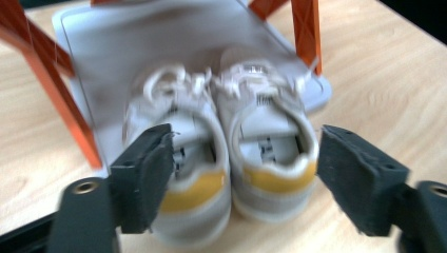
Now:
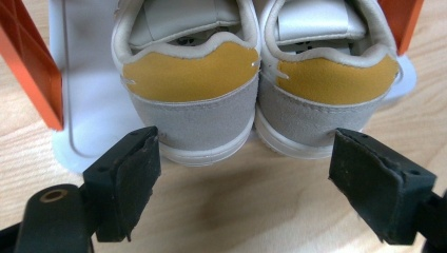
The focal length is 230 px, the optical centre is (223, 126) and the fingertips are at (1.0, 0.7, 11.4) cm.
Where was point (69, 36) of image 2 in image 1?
[89, 103]
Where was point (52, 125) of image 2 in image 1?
[94, 167]
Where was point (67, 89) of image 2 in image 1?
[98, 139]
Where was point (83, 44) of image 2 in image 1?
[102, 108]
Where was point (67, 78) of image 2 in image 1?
[96, 132]
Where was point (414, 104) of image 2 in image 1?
[336, 107]
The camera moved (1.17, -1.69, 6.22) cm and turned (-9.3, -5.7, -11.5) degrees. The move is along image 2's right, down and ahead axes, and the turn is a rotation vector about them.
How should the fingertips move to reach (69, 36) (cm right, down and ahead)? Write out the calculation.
In image 1: (89, 103)
Lens distortion: small
With the camera's turn undone = (89, 103) rotated by (9.3, 5.7, 11.5) degrees = (124, 43)
Disparity in x = 124 − 69 = 55 px
Pixels from centre = 124 − 223 = -99 px
Depth = (focal length × move right − pixels from centre × move ahead) / disparity = (230 × 1.17 − (-99) × 6.22) / 55 = (269.1 − (-615.78)) / 55 = 884.88 / 55 = 16.1 cm
Right of the camera ≈ -11.0 cm
Down from the camera ≈ -6.4 cm
Offset = (right, down, depth) − fingertips = (-11.0, -6.4, 16.1) − (1.0, 0.7, 11.4) = (-12.0, -7.1, 4.7) cm
Between the fingers? no
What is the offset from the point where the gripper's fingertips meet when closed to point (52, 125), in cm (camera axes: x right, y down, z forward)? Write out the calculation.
In image 1: (94, 167)
Lens distortion: small
With the camera's turn undone = (94, 167) rotated by (9.3, 5.7, 11.5) degrees = (122, 106)
Disparity in x = 122 − 52 = 70 px
Pixels from centre = 122 − 223 = -101 px
Depth = (focal length × move right − pixels from centre × move ahead) / disparity = (230 × 1.17 − (-101) × 6.22) / 70 = (269.1 − (-628.22)) / 70 = 897.32 / 70 = 12.8 cm
Right of the camera ≈ -9.7 cm
Down from the camera ≈ 0.0 cm
Offset = (right, down, depth) − fingertips = (-9.7, 0.0, 12.8) − (1.0, 0.7, 11.4) = (-10.7, -0.7, 1.4) cm
Between the fingers? no
